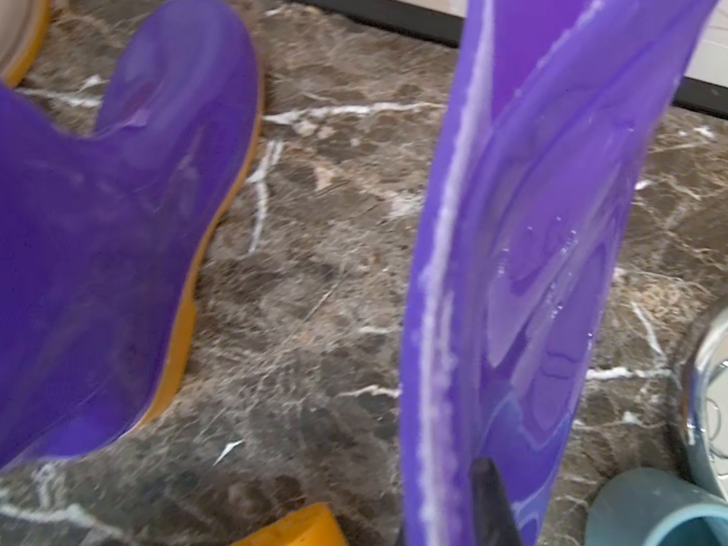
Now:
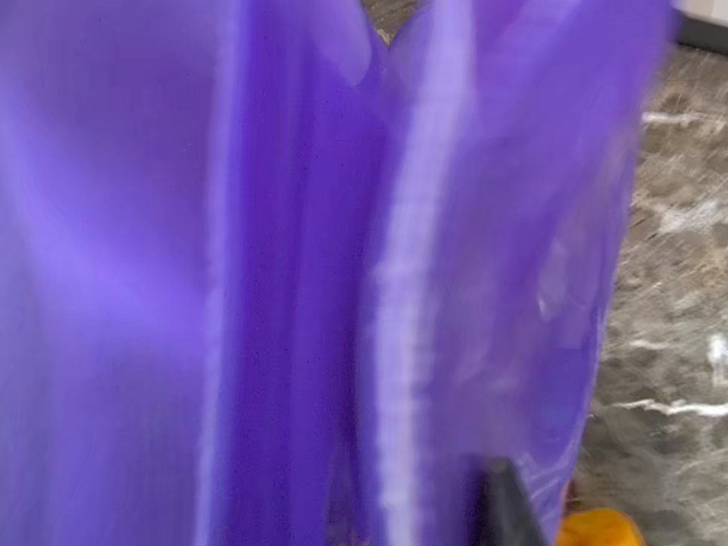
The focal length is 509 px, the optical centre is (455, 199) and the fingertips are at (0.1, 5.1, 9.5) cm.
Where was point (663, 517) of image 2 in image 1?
[388, 502]
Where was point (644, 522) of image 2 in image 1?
[366, 509]
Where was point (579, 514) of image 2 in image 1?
[293, 513]
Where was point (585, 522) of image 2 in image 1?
[290, 520]
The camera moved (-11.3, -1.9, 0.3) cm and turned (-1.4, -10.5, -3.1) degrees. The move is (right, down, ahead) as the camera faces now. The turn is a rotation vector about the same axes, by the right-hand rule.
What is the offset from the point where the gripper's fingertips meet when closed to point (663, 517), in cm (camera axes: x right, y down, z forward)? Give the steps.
In image 1: (388, 502)
Lens distortion: small
With the camera's turn undone = (388, 502) rotated by (1.4, 10.5, 3.1) degrees = (466, 481)
Shift in x = 466 - 663 = -197 px
Pixels from centre = 466 - 455 = 11 px
Depth = (focal length * move right - pixels from centre * move ahead) / shift = (509 * (-11.3) - 11 * 0.3) / (-197) = (-5751.7 - 3.3) / (-197) = -5755 / (-197) = 29.2 cm
Right of the camera: about 12.0 cm
Down from the camera: about 17.0 cm
Offset = (right, down, depth) - fingertips = (12.0, 17.0, 29.2) - (0.1, 5.1, 9.5) = (11.9, 11.9, 19.7) cm
Is that point where the fingertips would close? no
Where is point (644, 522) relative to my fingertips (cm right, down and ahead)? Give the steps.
In image 1: (366, 509)
Lens distortion: small
With the camera's turn undone = (366, 509) rotated by (1.4, 10.5, 3.1) degrees = (445, 484)
Shift in x = 445 - 644 = -199 px
Pixels from centre = 445 - 455 = -10 px
Depth = (focal length * move right - pixels from centre * move ahead) / shift = (509 * (-11.3) - (-10) * 0.3) / (-199) = (-5751.7 - (-3)) / (-199) = -5748.7 / (-199) = 28.9 cm
Right of the camera: about 10.7 cm
Down from the camera: about 17.1 cm
Offset = (right, down, depth) - fingertips = (10.7, 17.1, 28.9) - (0.1, 5.1, 9.5) = (10.6, 12.0, 19.4) cm
Is that point where the fingertips would close? no
